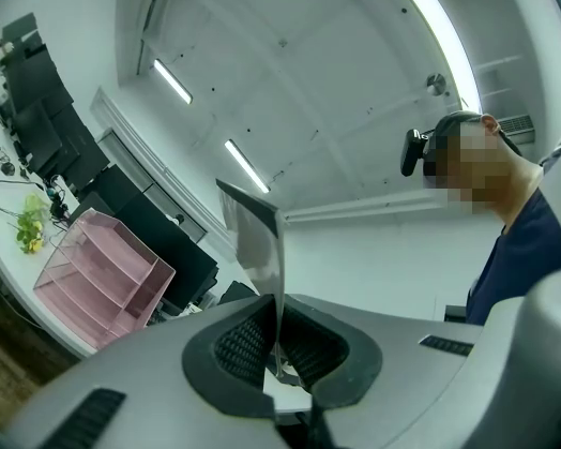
> Taking 300 centimeters as the threshold, is pixel [393, 305] beyond it from the camera?
No
> Taking 140 centimeters as the threshold, is pixel [298, 193] beyond it from the camera?
Yes
> Taking 520 centimeters as the threshold, is pixel [348, 243] beyond it from the camera?
No
